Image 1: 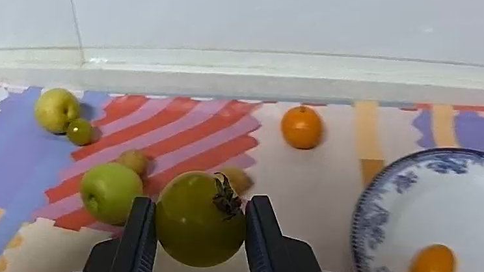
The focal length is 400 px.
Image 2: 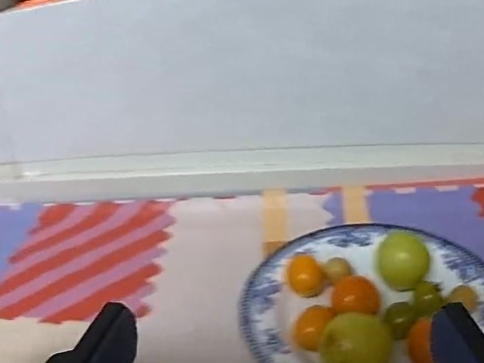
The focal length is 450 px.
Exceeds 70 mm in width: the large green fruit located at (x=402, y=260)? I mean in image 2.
Nope

